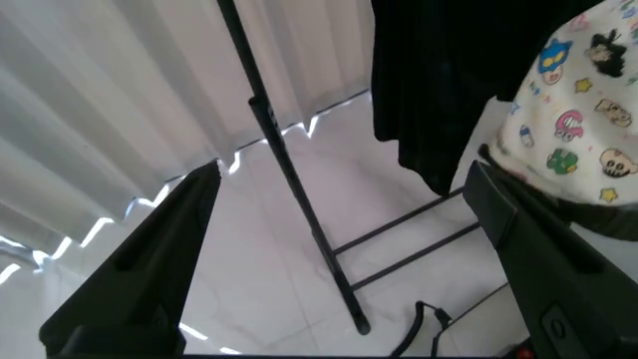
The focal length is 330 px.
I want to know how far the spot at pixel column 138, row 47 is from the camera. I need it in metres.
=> About 1.092 metres from the camera.
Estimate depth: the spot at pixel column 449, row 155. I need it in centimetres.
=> The depth is 73.6 centimetres.
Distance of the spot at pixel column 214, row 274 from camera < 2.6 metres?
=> Yes
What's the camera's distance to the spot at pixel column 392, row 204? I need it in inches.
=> It's 48.8 inches away.
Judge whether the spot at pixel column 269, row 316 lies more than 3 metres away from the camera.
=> No
